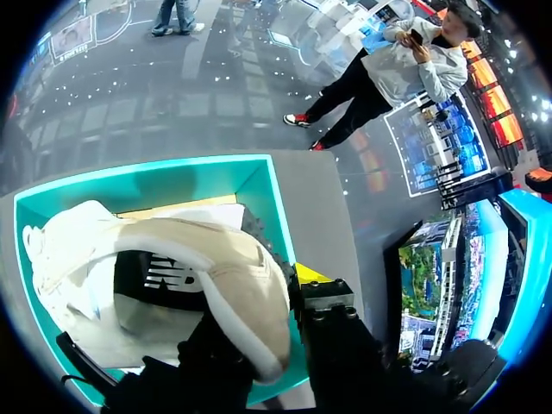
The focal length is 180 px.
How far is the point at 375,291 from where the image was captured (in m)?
1.52

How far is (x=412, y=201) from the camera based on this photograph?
239.3 cm

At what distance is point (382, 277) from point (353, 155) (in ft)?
4.42

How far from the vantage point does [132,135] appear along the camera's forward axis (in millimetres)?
824

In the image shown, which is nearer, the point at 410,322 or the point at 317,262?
the point at 317,262

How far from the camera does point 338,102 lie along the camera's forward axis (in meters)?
1.15

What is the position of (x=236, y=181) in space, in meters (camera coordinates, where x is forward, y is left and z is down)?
(0.244, 0.059, -0.023)

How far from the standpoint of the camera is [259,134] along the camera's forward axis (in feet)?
4.20

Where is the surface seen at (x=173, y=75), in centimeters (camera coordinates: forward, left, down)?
(103.1, 84.8, -98.3)

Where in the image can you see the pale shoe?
(173, 260)

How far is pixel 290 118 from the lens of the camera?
138.7cm

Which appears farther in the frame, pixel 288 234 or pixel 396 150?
pixel 396 150

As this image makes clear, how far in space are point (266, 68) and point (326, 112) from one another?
0.84 metres

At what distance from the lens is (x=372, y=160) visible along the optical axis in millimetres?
1954

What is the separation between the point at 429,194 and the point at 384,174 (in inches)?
87.51

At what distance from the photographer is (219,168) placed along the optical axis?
7.31 inches

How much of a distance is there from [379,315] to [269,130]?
2.18 metres

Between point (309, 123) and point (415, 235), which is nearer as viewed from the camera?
point (309, 123)
